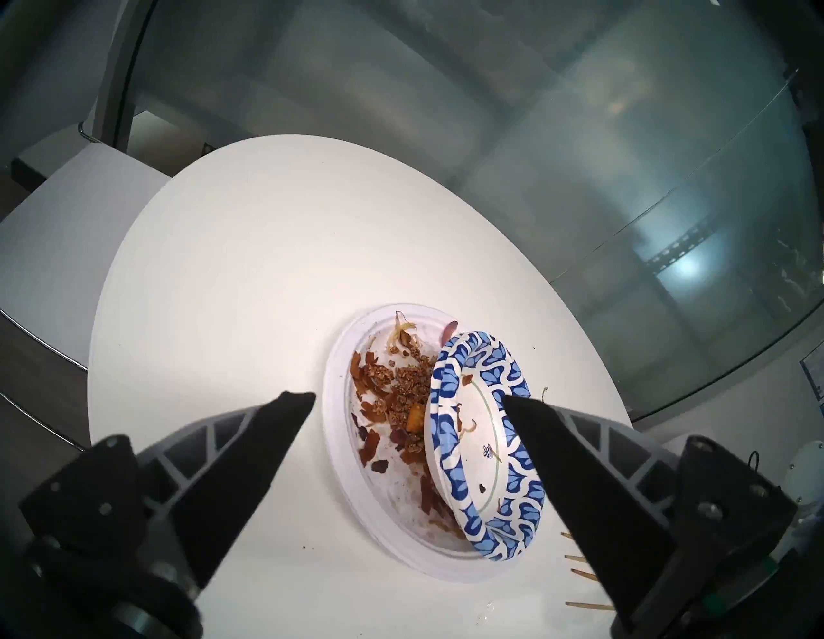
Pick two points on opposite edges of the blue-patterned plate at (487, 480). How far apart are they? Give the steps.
Actual size ≈ 16.3 cm
Edge pixels: (465, 333), (498, 560)
Apparent size = √((498 - 465)² + (560 - 333)²) = 229 px
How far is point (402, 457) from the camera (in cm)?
24.8
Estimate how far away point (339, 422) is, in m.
0.216
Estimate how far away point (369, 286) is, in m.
0.351
